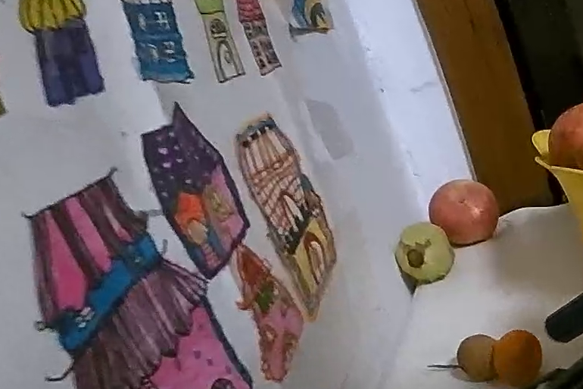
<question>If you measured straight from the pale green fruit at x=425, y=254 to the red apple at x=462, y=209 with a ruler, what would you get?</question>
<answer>Around 8.0cm</answer>
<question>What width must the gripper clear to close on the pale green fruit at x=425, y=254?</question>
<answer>Around 4.9cm</answer>
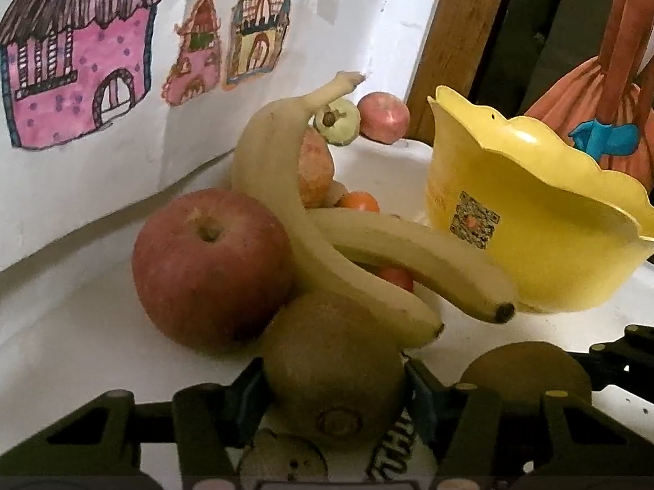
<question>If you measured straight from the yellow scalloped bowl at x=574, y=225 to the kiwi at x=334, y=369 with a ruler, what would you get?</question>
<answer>Around 15.4cm</answer>
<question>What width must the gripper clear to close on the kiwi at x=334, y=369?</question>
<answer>Around 4.5cm</answer>
